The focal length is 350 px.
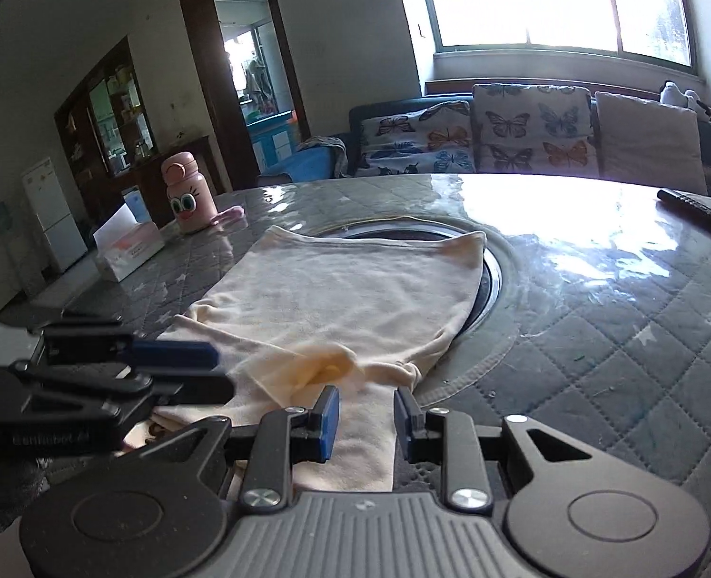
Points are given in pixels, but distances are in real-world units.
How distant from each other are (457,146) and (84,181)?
14.430 feet

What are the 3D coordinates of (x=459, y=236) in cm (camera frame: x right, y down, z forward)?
(10.7, -5.5, 35.2)

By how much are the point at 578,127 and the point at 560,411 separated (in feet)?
5.47

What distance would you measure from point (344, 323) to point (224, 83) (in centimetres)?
279.5

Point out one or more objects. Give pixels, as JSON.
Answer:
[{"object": "dark cabinet", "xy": [113, 118]}]

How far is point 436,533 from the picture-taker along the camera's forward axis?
0.04m

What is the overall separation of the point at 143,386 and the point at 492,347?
216 millimetres

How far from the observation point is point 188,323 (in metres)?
0.31

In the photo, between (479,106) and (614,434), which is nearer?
(614,434)

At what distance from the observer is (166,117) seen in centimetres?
249.2

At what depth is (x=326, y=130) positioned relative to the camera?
2086 millimetres

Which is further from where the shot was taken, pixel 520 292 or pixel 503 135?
pixel 503 135

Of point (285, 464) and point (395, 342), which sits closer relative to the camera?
point (285, 464)

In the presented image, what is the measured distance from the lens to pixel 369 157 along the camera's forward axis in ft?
5.62

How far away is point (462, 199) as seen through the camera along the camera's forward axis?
0.47m

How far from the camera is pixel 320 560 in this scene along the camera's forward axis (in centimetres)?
3.9

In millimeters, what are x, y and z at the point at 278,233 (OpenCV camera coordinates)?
(-100, -73, 450)

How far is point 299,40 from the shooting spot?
1.80 meters
